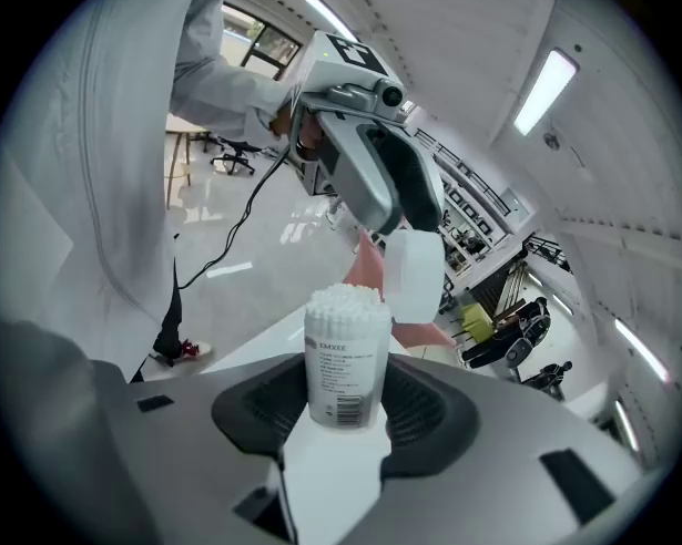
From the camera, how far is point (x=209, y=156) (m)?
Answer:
2.11 meters
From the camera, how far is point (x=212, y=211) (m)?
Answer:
1.56 meters
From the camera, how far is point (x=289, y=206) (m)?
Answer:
2.43 meters
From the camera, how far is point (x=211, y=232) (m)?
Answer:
1.42 meters
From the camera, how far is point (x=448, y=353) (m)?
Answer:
2.22 meters
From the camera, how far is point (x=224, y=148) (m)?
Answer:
2.48 meters
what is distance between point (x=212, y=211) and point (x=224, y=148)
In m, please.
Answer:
2.13 meters
